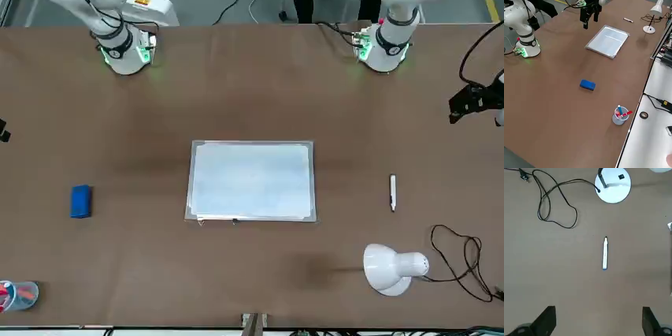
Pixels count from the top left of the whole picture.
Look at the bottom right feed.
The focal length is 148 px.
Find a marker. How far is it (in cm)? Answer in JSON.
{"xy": [605, 253], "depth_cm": 60.3}
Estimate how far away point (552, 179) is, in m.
0.582
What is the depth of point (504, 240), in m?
0.620
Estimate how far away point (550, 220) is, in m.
0.602
